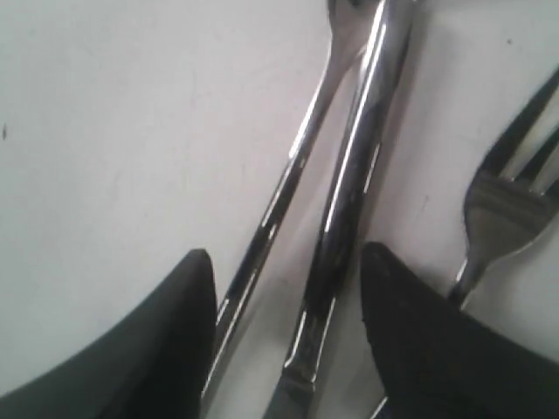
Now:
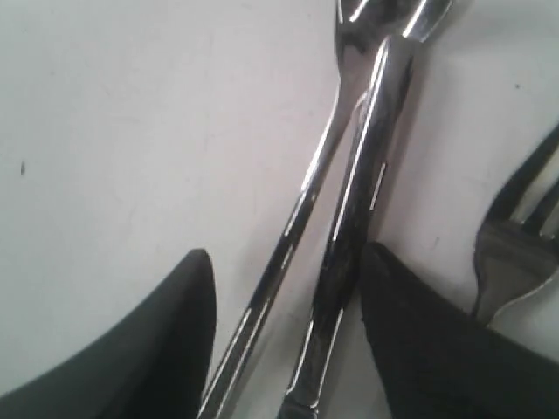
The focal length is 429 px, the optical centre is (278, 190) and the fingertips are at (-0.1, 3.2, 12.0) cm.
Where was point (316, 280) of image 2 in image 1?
[309, 254]
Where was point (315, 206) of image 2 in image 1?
[304, 171]
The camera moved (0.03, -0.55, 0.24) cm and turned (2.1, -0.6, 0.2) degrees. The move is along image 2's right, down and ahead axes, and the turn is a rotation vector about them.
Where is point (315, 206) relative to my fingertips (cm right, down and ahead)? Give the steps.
In image 1: (304, 171)
Lens distortion: small
Without the rotation = (304, 171) rotated by (-2.1, 0.6, -0.2) degrees = (308, 187)
Parallax in y = 187 - 206 = -19 px
Pixels from centre = 187 - 190 = -3 px
Depth = (focal length · move down - pixels from centre · move ahead) / parallax = (429 · (-0.55) - (-3) · 0.24) / (-19) = (-235.95 - (-0.72)) / (-19) = -235.23 / (-19) = 12.4 cm
Right of the camera = (x - centre x) · depth / focal length = (315 - 278) · 12.4 / 429 = 1.1 cm
Down from the camera = (y - centre y) · depth / focal length = (206 - 190) · 12.4 / 429 = 0.5 cm
From the fingertips = (right, down, depth) - fingertips = (1.1, 0.5, 12.4) - (-0.1, 3.2, 12.0) = (1.2, -2.7, 0.4) cm
Is that point where the fingertips would close? no
